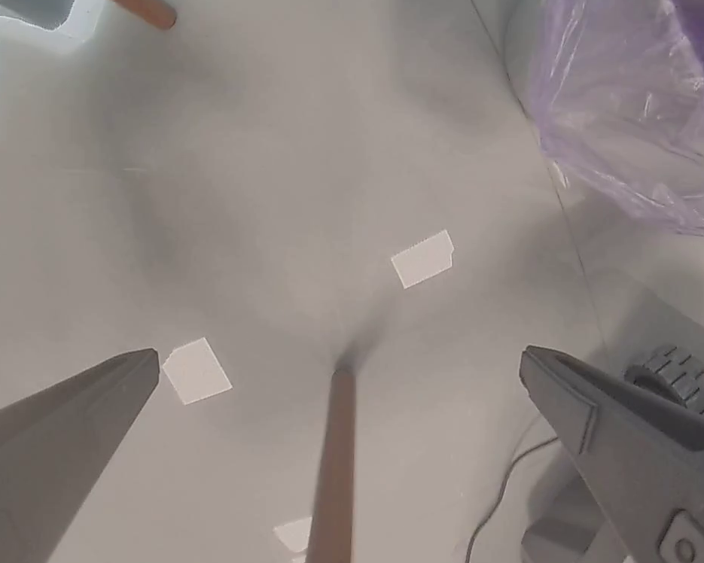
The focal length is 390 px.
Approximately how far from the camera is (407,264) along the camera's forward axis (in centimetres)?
41.5

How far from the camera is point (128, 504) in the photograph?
50.0 cm

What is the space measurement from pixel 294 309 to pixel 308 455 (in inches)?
7.52

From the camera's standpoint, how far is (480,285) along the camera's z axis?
426 millimetres

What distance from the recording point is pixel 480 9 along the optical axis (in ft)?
1.121

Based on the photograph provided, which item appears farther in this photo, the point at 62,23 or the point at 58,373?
the point at 58,373

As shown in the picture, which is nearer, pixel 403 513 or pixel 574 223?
pixel 574 223

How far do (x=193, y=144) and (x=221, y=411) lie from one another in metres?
0.305

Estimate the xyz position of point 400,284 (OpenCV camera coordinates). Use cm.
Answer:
(5.1, 0.4, 42.1)

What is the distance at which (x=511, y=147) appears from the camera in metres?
0.387

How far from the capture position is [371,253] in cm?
40.9

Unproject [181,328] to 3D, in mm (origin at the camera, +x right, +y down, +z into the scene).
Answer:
(-187, 59, 424)

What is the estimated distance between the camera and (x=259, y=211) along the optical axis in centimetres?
39.1

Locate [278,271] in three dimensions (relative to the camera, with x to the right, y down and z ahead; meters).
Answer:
(-0.076, -0.009, 0.410)

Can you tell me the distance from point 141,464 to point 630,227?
676 mm

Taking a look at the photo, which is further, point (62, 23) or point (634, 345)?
point (634, 345)

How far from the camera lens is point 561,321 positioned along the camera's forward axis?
44.6 centimetres

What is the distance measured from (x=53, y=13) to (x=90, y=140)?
0.490 ft

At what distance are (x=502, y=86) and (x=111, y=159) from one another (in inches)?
17.21

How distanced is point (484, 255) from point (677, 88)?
0.278 metres

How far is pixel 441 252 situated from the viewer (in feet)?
1.355
